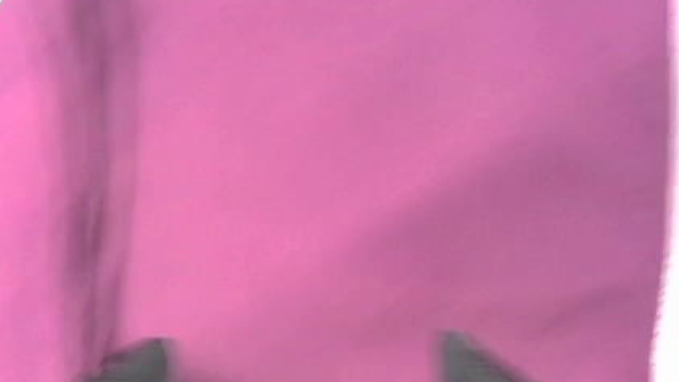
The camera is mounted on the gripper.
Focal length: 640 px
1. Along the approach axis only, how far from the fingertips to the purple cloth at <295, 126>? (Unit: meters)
0.119
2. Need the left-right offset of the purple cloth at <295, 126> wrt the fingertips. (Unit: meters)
left 0.006
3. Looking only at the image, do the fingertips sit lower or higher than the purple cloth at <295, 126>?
lower
